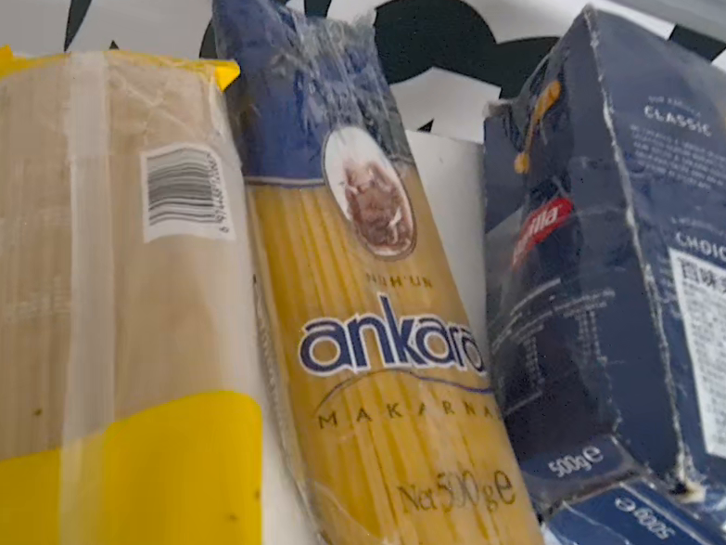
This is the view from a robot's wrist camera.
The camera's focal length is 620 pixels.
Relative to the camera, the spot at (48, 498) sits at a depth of 112 mm.
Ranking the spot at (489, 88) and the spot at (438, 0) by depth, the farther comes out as the spot at (489, 88).
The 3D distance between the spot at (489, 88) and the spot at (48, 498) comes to 457 mm.
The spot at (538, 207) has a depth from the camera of 269 mm.
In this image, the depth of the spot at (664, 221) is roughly 245 mm.
